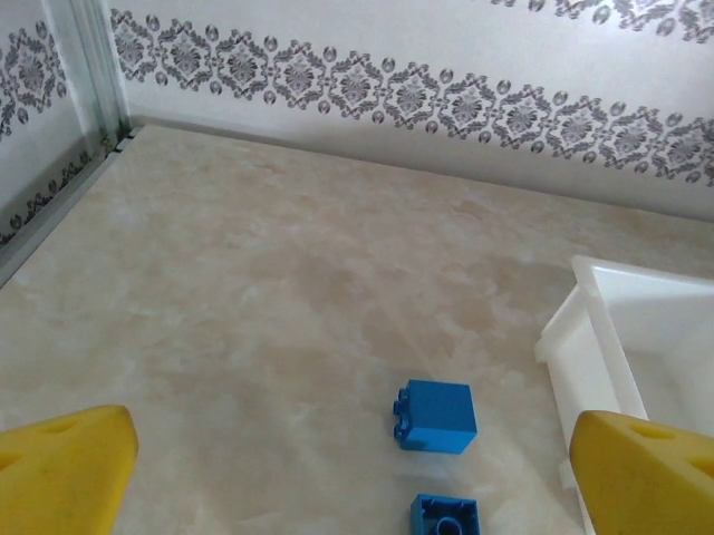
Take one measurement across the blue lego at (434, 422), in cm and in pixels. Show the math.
True span ≈ 4.1 cm
Edge pixels: (432, 450), (438, 383)
Apparent span = √((438 − 432)² + (450 − 383)²) = 67 px
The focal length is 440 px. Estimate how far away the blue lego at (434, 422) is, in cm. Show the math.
Distance from the camera = focal length × true span ÷ apparent span = 440 × 4.1 ÷ 67 = 26.9 cm
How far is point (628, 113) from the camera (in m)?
0.44
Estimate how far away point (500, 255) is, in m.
0.41
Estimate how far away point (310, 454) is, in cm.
26.1
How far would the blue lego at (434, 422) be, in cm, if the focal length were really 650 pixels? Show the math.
Distance from the camera = focal length × true span ÷ apparent span = 650 × 4.1 ÷ 67 = 39.8 cm
